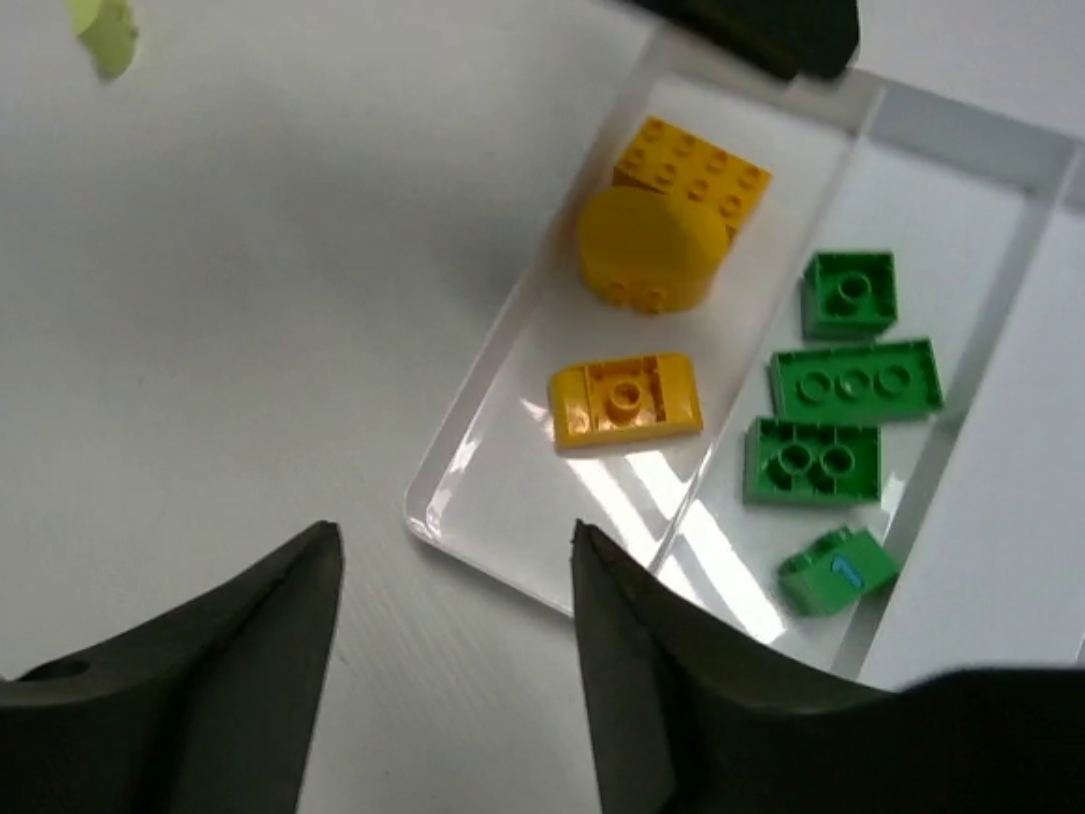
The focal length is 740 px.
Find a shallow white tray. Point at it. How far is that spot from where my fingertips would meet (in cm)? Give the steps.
Where the fingertips would meet: pixel (455, 542), depth ≈ 14.9 cm
Shallow white tray: pixel (880, 163), depth ≈ 33.4 cm
Ahead = object depth - fingertip depth = 33.4 - 14.9 = 18.5 cm
Right of the fingertips ≈ 18.8 cm
Down from the fingertips ≈ -15.3 cm
Total distance = sqrt(ahead^2 + right^2 + down^2) = sqrt(18.5^2 + 18.8^2 + (-15.3)^2) = 30.5 cm
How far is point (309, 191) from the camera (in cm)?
37.4
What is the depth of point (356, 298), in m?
0.357
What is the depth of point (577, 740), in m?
0.298
